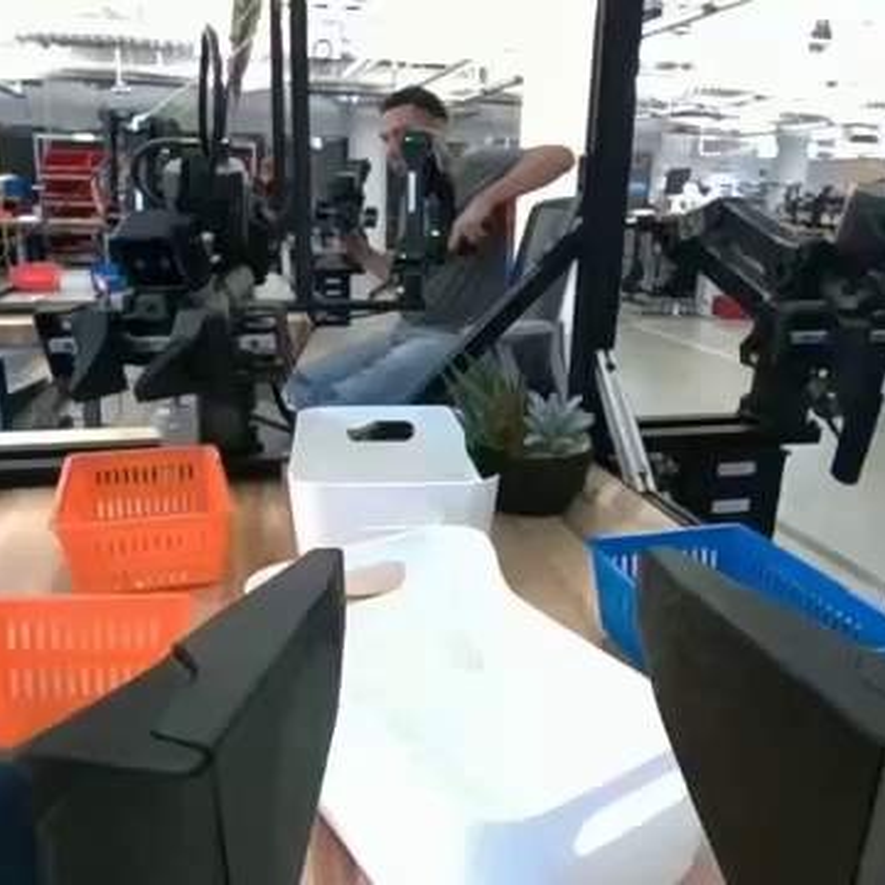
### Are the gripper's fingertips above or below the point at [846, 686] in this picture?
above

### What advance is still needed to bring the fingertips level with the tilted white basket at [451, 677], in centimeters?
28 centimetres

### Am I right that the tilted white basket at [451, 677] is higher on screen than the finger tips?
no

